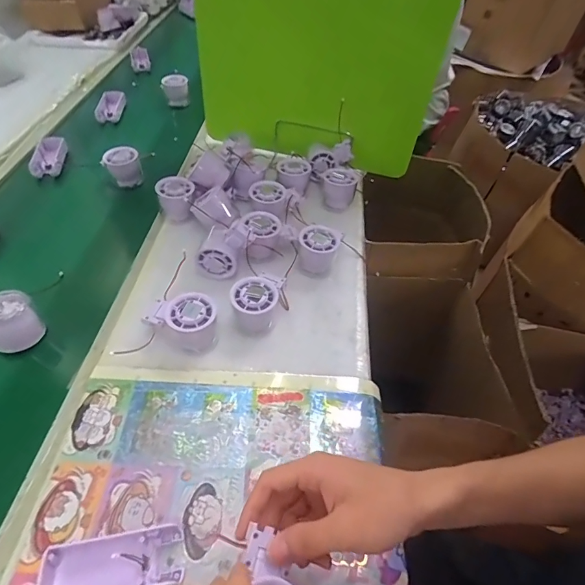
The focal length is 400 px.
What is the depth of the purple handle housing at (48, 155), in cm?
76.3
